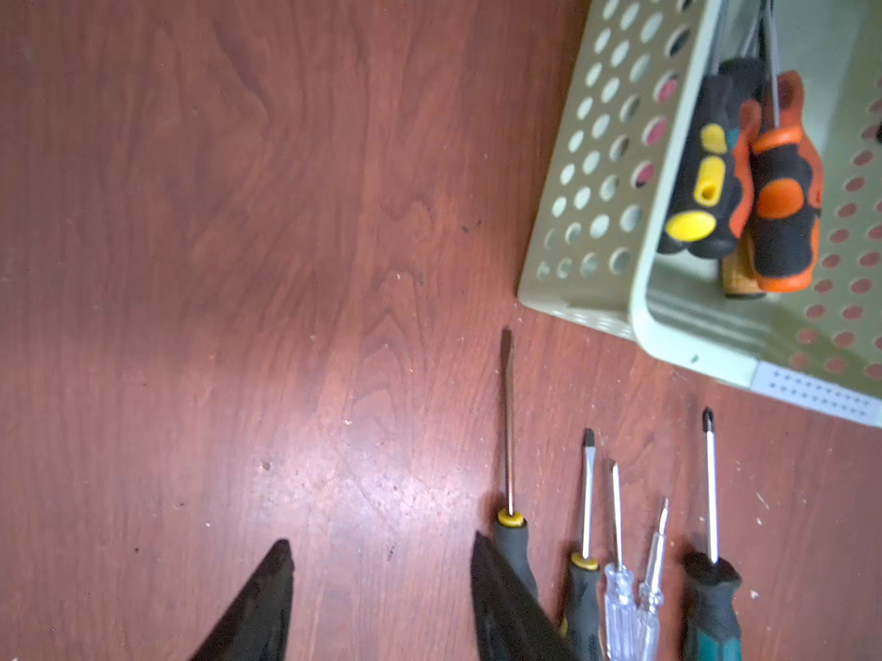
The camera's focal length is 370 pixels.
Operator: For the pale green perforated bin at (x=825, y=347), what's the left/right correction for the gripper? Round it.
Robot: right by 10 inches
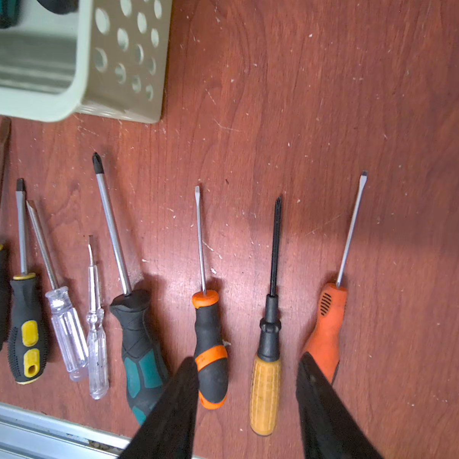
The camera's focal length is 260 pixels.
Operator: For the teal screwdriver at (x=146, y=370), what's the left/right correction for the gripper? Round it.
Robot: left by 3 inches
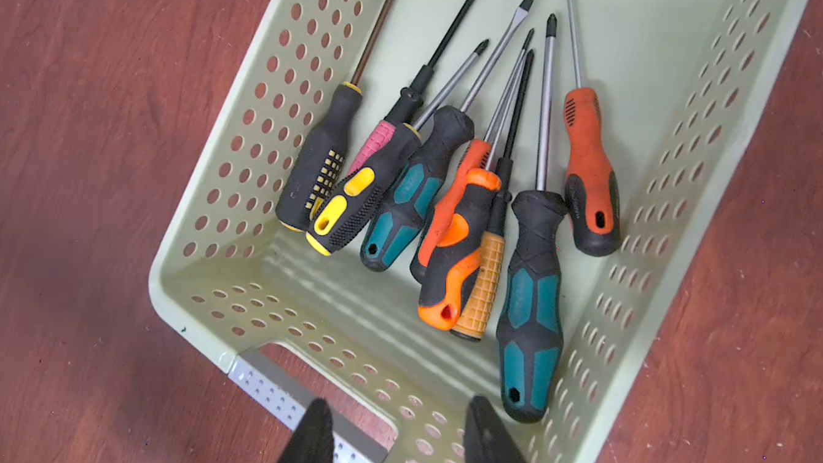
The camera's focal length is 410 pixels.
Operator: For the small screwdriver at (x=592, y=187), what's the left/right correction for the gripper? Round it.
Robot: right by 4 inches
